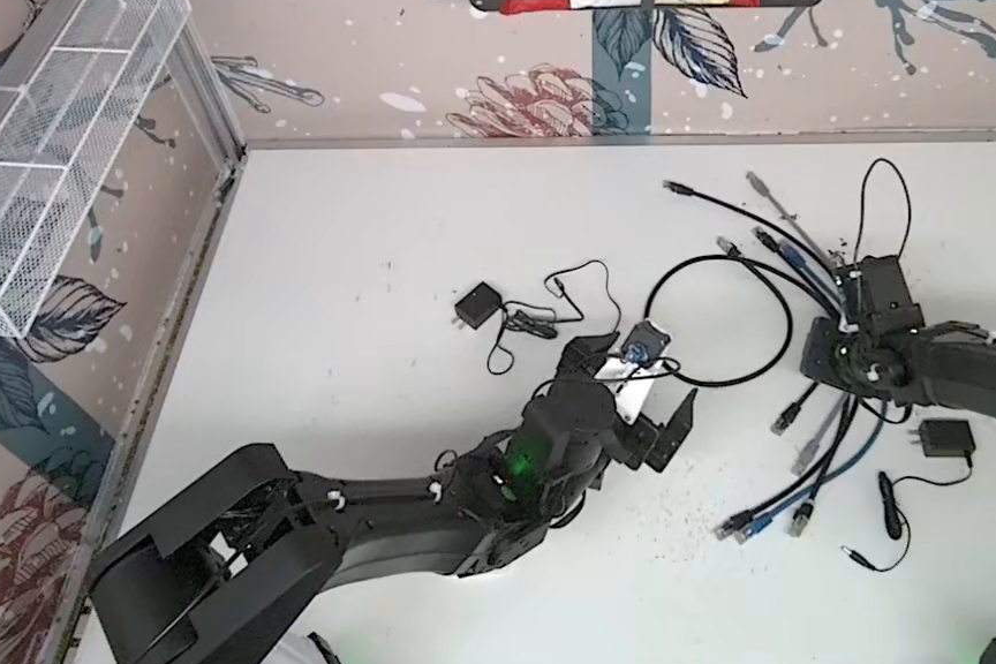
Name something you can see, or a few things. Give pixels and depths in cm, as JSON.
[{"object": "black power adapter", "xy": [477, 304], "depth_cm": 104.0}, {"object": "short black cable with plug", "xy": [895, 520], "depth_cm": 86.5}]
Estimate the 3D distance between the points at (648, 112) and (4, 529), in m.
0.926
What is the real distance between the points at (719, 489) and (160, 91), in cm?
88.8
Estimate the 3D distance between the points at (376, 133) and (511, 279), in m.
0.367
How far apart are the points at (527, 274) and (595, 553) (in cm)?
36.0
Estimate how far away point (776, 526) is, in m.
0.871
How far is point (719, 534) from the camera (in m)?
0.865
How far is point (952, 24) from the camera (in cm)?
116.2
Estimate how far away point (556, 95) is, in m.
1.242
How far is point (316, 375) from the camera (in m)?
1.003
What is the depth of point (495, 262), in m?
1.094
